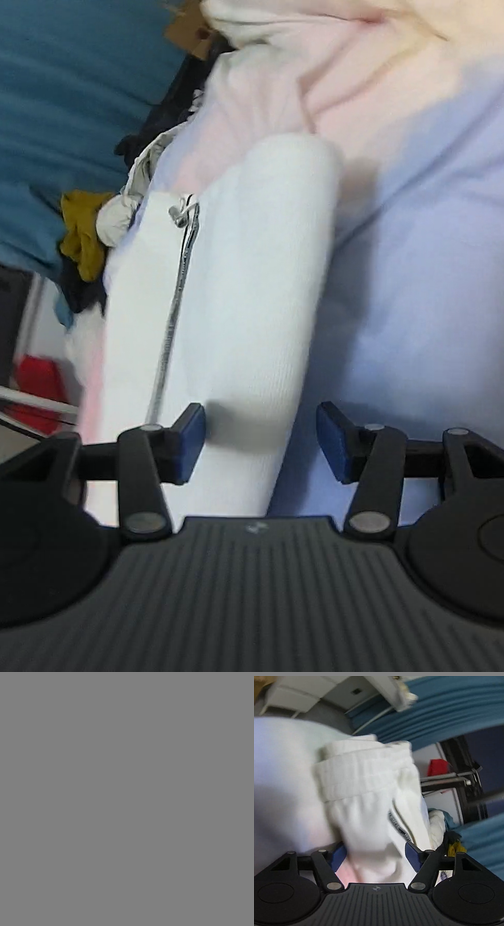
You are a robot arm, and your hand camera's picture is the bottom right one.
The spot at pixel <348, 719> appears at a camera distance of 5.4 feet.
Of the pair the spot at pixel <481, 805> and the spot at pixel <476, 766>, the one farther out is the spot at pixel <481, 805>.
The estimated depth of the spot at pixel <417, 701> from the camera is 4.4 feet.
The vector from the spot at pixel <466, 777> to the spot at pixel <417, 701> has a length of 3.4 feet.
